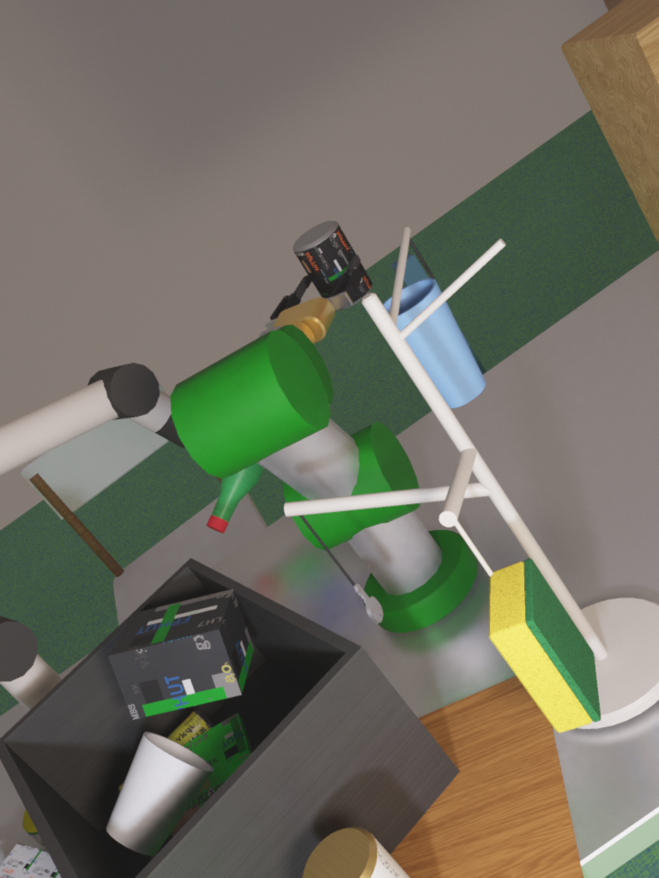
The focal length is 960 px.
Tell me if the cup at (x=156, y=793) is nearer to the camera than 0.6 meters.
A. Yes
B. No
B.

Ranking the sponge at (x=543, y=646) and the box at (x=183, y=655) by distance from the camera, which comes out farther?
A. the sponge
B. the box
B.

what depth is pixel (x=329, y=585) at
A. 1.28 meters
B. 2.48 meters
A.

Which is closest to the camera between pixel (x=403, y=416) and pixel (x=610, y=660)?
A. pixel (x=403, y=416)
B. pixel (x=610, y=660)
B.

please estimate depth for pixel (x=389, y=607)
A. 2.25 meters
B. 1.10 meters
B.

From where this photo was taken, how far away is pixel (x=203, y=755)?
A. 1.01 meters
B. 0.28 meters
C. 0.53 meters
A.

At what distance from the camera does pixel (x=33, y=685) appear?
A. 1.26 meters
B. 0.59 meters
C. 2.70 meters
A.

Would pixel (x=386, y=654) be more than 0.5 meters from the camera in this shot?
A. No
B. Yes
B.

